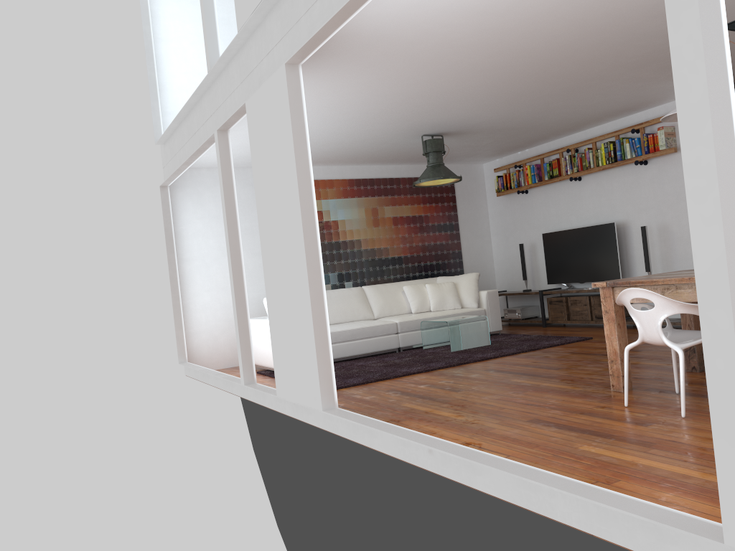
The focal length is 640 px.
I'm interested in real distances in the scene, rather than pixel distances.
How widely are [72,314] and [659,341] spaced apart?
712 cm

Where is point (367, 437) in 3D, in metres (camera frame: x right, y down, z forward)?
(0.00, 0.89, 3.52)

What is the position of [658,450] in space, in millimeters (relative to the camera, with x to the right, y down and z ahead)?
(1331, 803, 2912)

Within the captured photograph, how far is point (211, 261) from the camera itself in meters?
7.90

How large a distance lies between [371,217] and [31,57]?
15.4 ft

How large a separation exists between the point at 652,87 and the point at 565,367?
3051 mm

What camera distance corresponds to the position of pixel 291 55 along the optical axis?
12.1 ft

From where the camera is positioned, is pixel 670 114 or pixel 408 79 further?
pixel 408 79

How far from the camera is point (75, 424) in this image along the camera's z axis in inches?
302

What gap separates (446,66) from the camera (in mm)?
4972

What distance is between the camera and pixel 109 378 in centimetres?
822

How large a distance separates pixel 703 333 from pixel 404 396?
3394 millimetres

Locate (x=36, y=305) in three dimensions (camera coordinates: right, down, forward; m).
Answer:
(-4.08, 0.38, 7.84)

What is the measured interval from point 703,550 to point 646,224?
6.34 meters

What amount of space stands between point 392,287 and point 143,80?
4466mm

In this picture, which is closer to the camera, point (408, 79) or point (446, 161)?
point (408, 79)

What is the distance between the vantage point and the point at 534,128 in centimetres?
767

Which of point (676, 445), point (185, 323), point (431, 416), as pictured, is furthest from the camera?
point (185, 323)

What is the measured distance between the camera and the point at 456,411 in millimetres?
4156

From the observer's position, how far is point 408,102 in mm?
5922

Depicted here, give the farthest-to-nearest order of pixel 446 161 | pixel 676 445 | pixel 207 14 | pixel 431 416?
pixel 446 161, pixel 207 14, pixel 431 416, pixel 676 445

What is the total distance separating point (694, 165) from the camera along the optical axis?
5.17ft

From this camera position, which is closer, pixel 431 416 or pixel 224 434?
pixel 431 416
